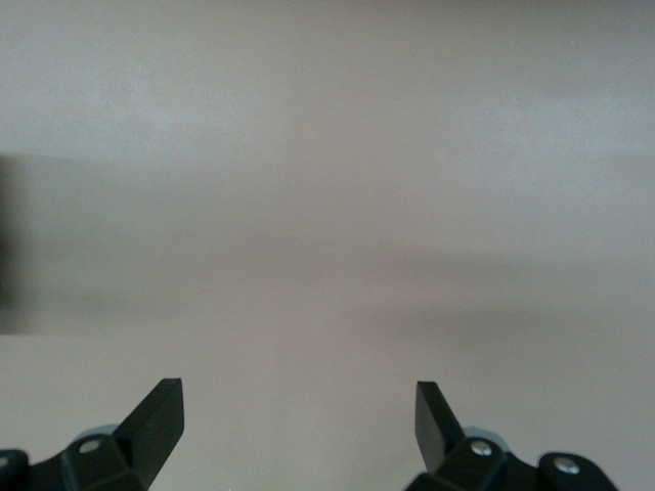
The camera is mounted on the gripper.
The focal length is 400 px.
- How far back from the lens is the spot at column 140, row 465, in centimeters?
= 12.3
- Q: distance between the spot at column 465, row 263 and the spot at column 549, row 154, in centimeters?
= 18.7
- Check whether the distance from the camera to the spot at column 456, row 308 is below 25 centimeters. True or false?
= False.
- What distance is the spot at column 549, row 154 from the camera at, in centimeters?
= 54.2
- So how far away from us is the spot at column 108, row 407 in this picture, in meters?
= 0.591
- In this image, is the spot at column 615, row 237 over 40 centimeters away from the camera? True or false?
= True.
